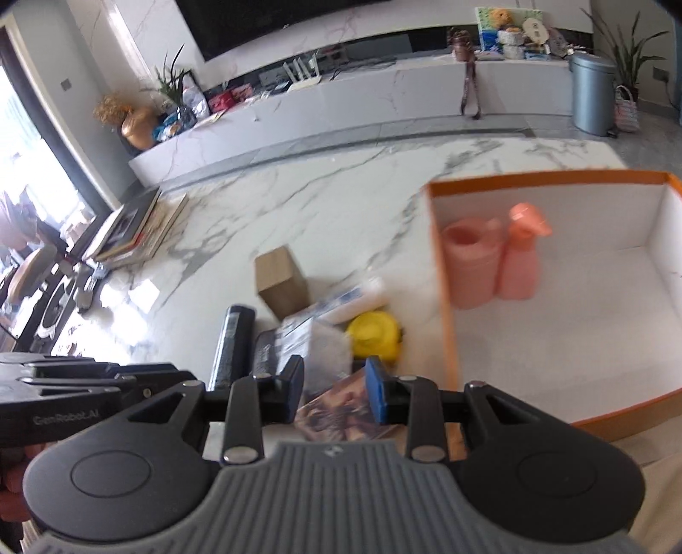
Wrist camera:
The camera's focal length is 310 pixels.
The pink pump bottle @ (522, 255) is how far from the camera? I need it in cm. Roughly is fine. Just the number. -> 25
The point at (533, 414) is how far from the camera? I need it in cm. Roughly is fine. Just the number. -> 6
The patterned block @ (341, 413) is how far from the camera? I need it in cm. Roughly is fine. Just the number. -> 24
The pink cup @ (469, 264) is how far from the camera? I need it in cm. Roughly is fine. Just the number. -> 26
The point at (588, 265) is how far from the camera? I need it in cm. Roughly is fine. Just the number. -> 27
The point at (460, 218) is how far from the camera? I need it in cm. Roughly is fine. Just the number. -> 28
